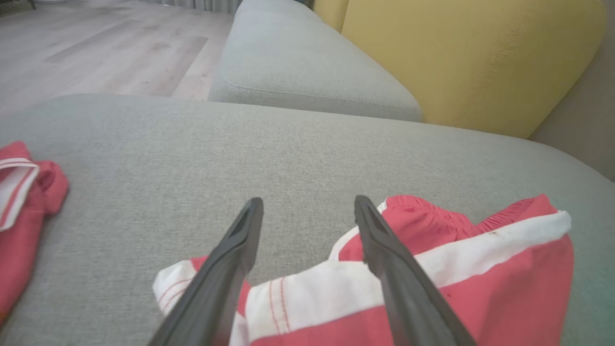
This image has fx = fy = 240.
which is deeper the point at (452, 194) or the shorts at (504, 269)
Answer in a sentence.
The more distant is the point at (452, 194).
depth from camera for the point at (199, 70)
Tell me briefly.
1390mm.
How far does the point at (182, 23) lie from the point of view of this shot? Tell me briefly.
About 2196mm.
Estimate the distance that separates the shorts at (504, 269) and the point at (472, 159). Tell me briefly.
Around 243mm.
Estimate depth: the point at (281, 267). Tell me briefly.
Estimated at 168mm.
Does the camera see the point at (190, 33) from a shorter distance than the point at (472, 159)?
no
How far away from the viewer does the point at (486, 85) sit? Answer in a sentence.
The camera is 545mm from the point at (486, 85).
